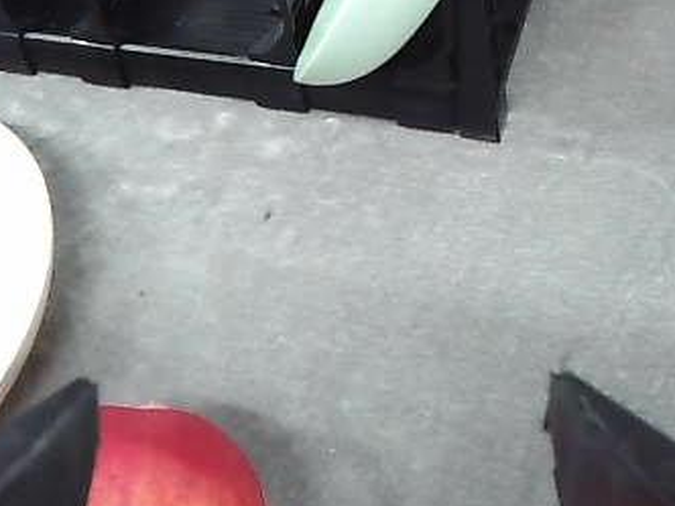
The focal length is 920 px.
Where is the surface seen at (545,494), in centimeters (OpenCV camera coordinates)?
(6.1, 7.1, 27.9)

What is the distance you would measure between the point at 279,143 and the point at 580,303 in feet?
0.443

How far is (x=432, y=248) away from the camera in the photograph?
0.329 m

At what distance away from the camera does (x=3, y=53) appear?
0.415m

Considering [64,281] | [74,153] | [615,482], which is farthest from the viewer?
[74,153]

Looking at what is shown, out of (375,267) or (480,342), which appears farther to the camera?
(375,267)

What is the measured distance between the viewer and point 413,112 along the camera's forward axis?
350 mm

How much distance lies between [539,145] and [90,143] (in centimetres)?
18.8

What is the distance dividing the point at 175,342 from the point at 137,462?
3.99 inches

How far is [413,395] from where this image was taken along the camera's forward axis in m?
0.302

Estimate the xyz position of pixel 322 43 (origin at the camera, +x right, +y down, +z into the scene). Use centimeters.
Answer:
(-0.5, -6.5, 28.0)

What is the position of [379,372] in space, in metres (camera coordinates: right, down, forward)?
(0.014, 0.040, 0.309)

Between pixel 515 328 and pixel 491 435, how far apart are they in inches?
1.47

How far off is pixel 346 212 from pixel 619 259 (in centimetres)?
9.8

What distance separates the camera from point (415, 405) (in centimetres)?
30.1

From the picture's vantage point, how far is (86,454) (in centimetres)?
11.9

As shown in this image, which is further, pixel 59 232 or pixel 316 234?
pixel 59 232

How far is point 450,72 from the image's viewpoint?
1.086ft

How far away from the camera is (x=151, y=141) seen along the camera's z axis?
0.384 m

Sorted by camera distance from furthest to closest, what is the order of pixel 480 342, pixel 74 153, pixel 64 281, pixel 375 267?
1. pixel 74 153
2. pixel 64 281
3. pixel 375 267
4. pixel 480 342

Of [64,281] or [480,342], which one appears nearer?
[480,342]

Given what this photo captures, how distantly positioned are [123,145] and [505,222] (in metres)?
0.165

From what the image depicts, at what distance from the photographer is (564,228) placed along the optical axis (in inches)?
12.68
